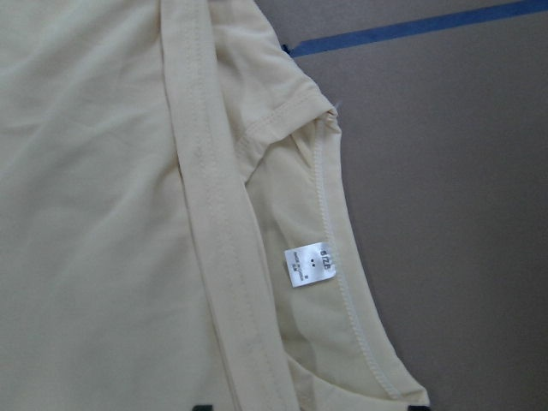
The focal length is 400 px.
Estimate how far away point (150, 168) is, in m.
0.236
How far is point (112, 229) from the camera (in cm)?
22.6
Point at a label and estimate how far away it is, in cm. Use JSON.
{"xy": [311, 265], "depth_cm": 22.2}
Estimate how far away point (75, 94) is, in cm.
24.8
